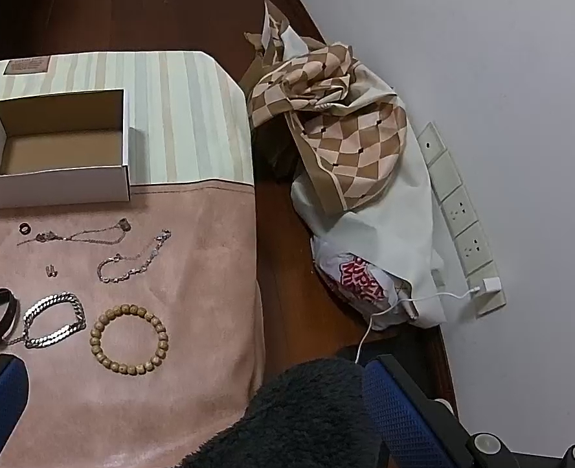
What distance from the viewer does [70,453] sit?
0.300 m

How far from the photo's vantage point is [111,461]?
0.310 metres

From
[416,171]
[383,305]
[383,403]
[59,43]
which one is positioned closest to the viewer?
[383,403]

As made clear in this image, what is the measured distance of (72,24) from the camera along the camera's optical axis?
1178 mm

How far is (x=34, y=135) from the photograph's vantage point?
0.438m

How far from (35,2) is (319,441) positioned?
69.69 inches

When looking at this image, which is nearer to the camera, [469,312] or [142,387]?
[142,387]

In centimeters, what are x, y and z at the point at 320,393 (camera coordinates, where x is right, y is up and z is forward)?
(3.3, -13.7, 32.8)

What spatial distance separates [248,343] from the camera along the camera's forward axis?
411mm

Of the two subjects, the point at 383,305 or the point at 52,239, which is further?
the point at 383,305

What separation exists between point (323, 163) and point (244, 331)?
0.508 meters

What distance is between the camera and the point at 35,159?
424 mm

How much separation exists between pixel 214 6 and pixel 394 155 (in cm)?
106.6

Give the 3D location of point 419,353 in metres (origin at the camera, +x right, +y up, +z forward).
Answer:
(0.343, -0.291, 0.939)

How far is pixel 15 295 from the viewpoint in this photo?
0.349 meters

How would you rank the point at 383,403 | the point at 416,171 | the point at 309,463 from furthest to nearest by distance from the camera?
the point at 416,171 > the point at 309,463 > the point at 383,403

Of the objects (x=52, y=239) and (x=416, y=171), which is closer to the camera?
(x=52, y=239)

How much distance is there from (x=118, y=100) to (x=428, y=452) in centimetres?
48.1

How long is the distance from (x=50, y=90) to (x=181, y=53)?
21.3 cm

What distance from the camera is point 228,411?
36.8cm

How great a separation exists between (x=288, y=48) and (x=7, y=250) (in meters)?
0.902

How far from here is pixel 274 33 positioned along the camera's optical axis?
100.4 cm

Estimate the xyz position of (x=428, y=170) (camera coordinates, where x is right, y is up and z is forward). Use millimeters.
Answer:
(346, 151, 917)
